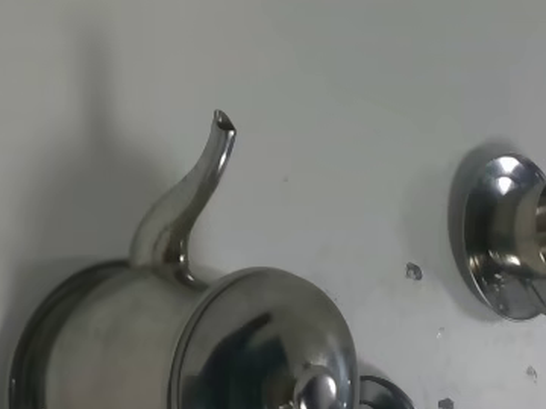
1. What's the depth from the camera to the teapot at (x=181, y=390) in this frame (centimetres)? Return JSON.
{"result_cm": 25.7}
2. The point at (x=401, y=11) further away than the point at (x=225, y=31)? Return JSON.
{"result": true}
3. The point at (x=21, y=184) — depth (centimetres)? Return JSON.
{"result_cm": 33.4}
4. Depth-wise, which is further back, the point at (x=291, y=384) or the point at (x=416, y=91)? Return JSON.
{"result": "point at (x=416, y=91)"}
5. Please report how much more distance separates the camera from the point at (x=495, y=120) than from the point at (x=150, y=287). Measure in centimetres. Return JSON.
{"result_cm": 23.0}
